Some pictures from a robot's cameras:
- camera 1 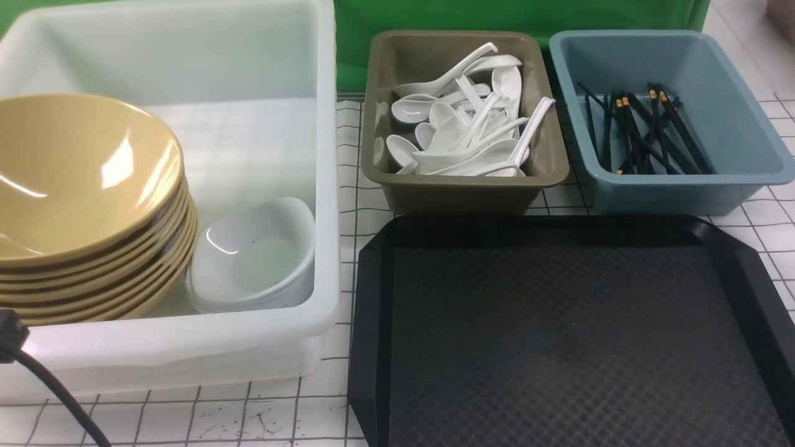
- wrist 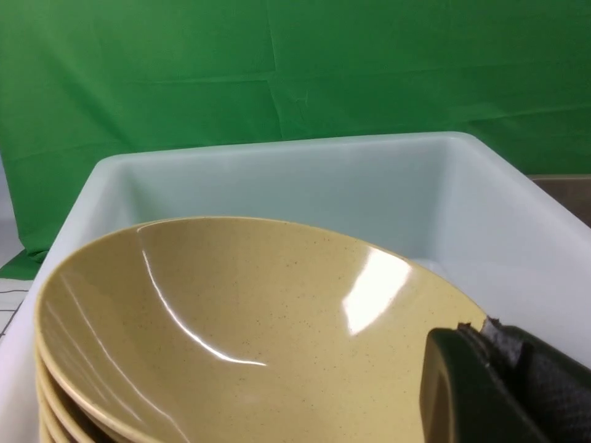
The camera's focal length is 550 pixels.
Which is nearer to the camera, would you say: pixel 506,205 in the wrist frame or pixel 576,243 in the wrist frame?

Pixel 576,243 in the wrist frame.

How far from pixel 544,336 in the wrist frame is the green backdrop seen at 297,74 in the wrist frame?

About 33.5cm.

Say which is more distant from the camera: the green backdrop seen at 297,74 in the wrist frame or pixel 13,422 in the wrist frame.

The green backdrop seen at 297,74 in the wrist frame.

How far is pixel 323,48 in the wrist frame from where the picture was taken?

About 56.8cm.

